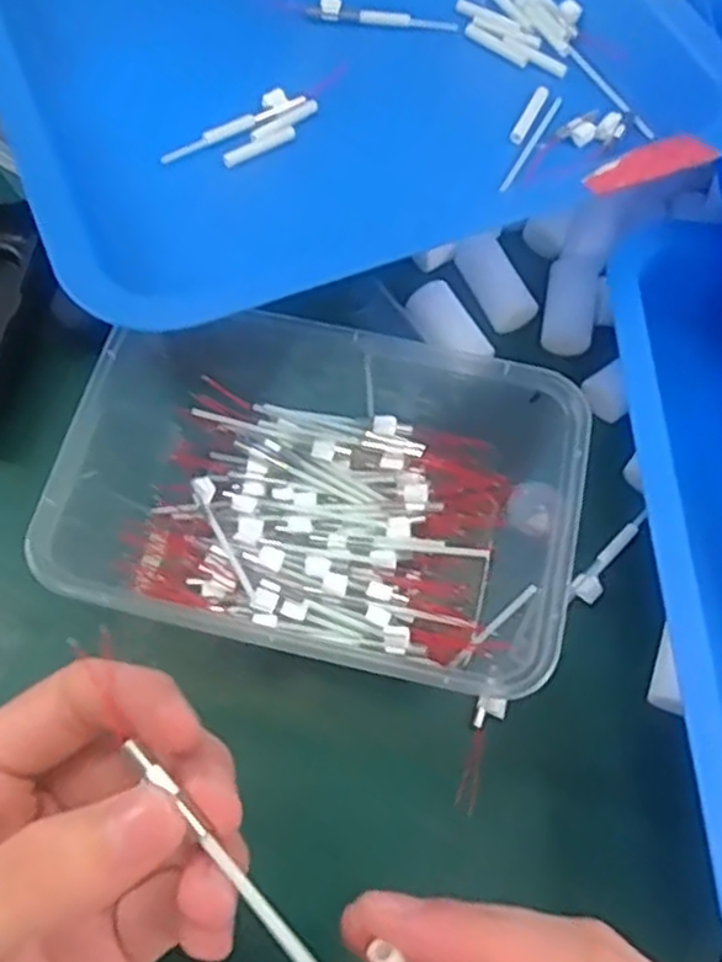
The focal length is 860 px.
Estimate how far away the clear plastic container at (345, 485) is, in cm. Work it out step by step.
Edges: (65, 435), (575, 557)
Physical size ≈ 18.7 cm
Size in pixels = √((575 − 65)² + (557 − 435)²) = 524 px
Distance = focal length × physical size ÷ size in pixels = 860 × 18.7 ÷ 524 = 30.7 cm
